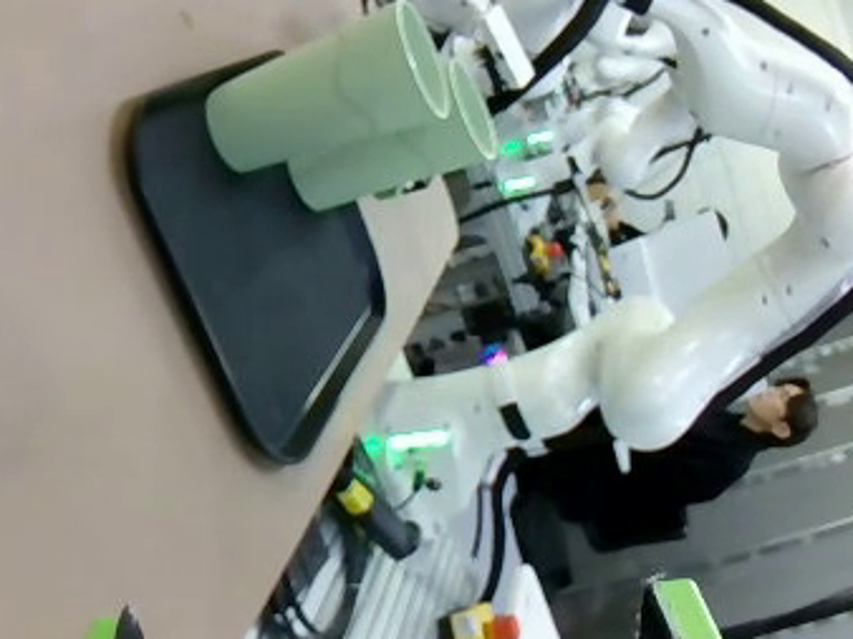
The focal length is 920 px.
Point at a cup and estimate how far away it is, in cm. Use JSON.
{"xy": [372, 79], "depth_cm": 59.1}
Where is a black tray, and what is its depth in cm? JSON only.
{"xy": [276, 276], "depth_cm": 68.6}
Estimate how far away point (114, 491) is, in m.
0.451
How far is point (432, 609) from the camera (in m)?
1.163
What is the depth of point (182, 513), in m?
0.499
